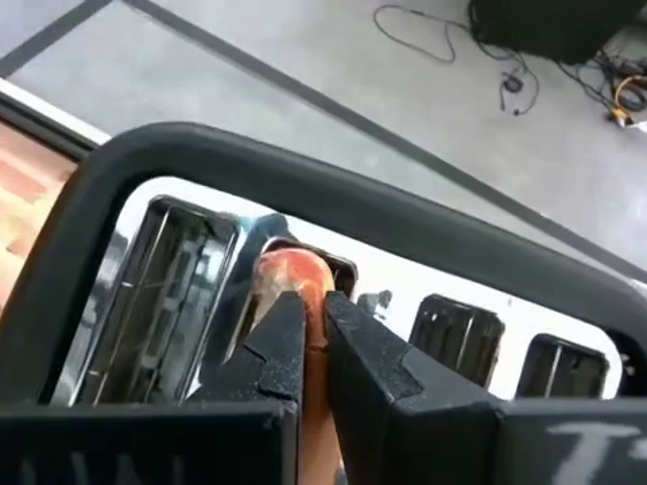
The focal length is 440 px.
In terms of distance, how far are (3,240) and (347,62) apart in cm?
167.2

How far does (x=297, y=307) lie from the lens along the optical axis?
0.309 feet

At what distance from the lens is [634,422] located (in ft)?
0.12

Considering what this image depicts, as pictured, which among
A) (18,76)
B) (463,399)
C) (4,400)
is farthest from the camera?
(18,76)

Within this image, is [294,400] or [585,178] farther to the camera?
[585,178]

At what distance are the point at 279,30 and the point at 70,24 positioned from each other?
0.79 meters

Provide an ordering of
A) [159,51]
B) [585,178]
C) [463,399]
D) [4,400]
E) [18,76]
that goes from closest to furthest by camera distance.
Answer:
[463,399], [4,400], [18,76], [159,51], [585,178]

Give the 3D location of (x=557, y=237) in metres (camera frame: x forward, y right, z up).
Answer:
(1.628, 0.825, 0.017)

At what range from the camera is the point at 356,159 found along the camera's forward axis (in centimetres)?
156.3

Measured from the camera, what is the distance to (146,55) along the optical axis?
5.045 ft

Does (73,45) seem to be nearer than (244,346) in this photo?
No

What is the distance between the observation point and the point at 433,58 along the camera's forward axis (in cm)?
193.7

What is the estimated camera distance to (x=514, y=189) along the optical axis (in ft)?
5.55

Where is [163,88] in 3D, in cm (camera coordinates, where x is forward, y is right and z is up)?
(148.7, -56.0, 54.2)

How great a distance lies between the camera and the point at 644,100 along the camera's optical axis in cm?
213.2

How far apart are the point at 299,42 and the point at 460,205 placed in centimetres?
91.7

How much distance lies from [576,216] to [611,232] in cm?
14.2

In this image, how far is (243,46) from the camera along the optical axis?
5.543 ft

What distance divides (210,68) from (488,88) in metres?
1.17

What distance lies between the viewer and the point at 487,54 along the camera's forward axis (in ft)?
6.71

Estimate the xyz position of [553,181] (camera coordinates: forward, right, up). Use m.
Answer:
(1.761, 0.879, 0.236)

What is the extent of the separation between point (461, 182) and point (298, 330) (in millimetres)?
1653
